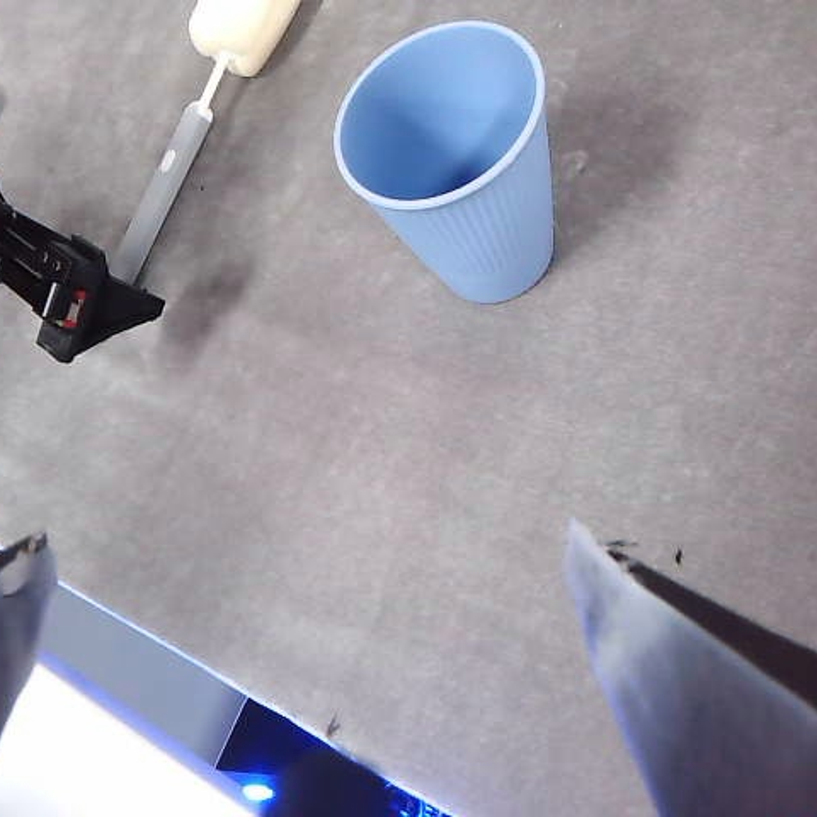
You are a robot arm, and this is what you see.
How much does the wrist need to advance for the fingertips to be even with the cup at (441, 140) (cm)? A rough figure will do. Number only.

26

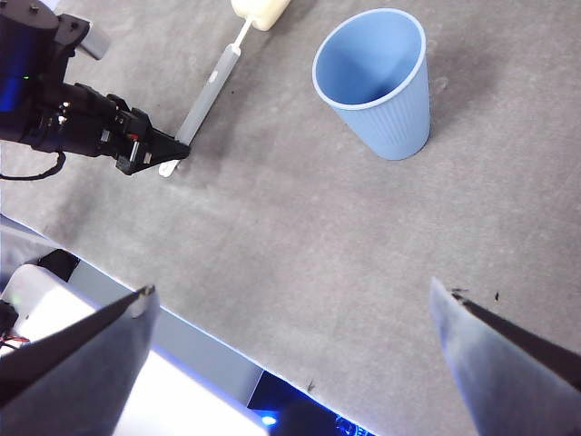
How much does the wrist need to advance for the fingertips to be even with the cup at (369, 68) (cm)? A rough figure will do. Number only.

26

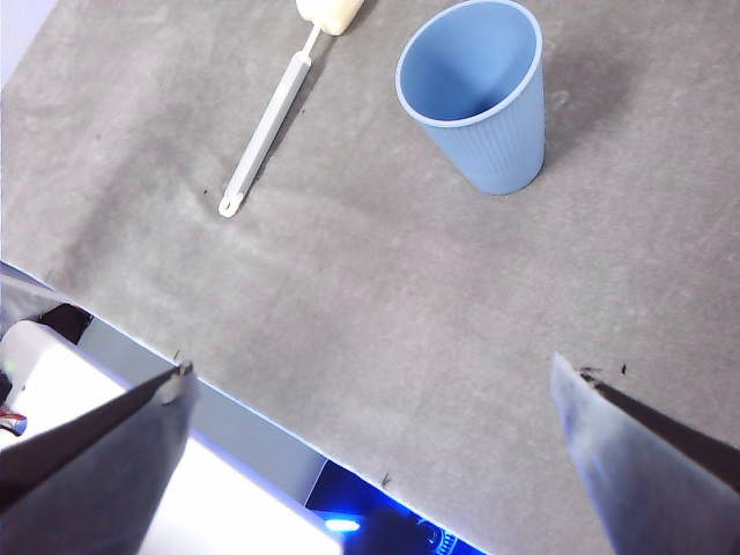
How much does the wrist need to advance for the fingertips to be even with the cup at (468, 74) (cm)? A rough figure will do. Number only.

26

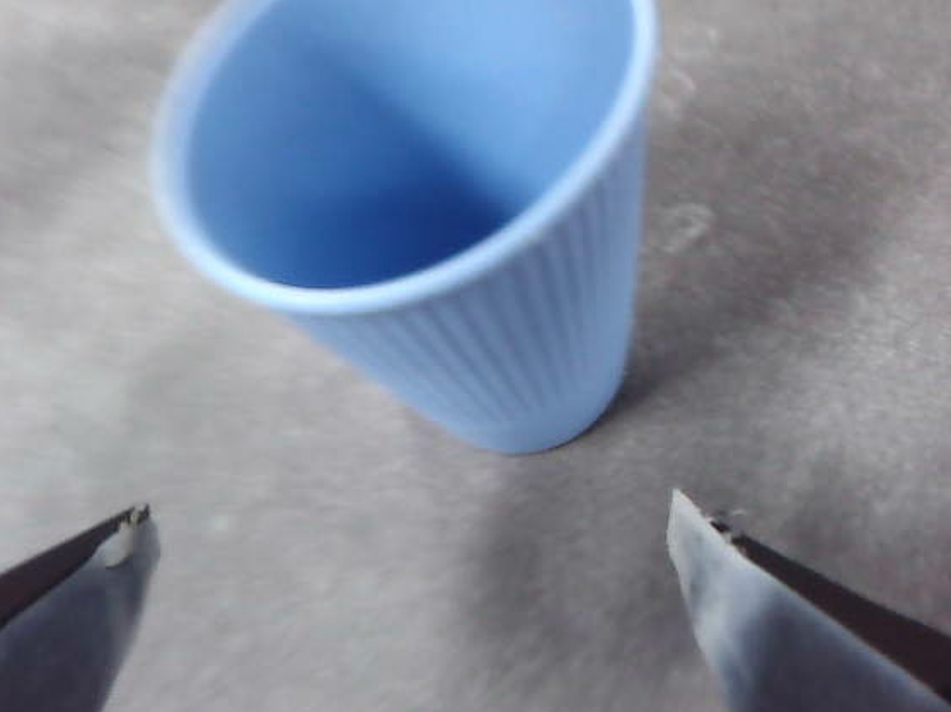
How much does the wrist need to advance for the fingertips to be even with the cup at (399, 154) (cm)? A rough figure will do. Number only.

7

